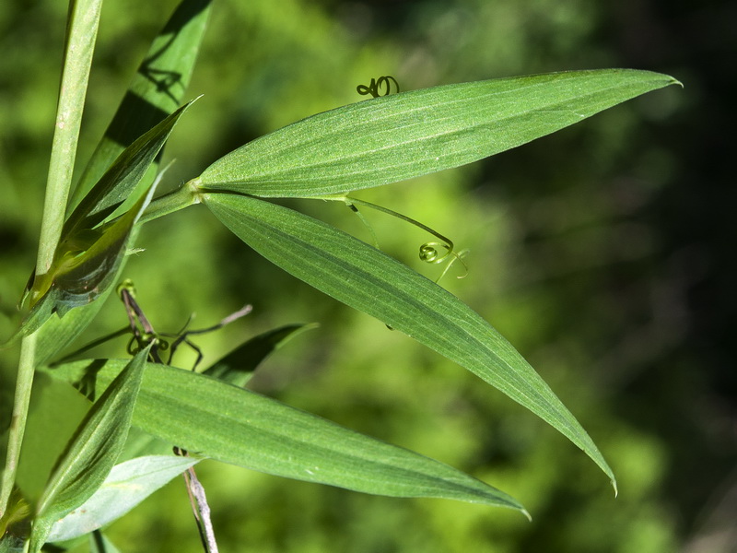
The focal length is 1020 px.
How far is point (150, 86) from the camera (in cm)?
18.2
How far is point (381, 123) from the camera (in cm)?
15.0
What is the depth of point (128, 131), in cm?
17.6
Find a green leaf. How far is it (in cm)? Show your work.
Position in the image: (420, 132)
Endpoints: (199, 180), (674, 80)
Span in the image = √((674 - 199)² + (180 - 80)²) = 485 px
True span ≈ 7.2 cm
Distance = focal length × true span / span in the image = 1020 × 7.2 / 485 = 15.1 cm
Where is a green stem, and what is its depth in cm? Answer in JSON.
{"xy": [172, 202], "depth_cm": 14.7}
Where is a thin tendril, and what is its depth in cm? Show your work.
Position in the image: (426, 248)
Endpoints: (324, 198), (466, 266)
Span in the image = √((466 - 324)² + (266 - 198)²) = 157 px
True span ≈ 2.7 cm
Distance = focal length × true span / span in the image = 1020 × 2.7 / 157 = 17.5 cm
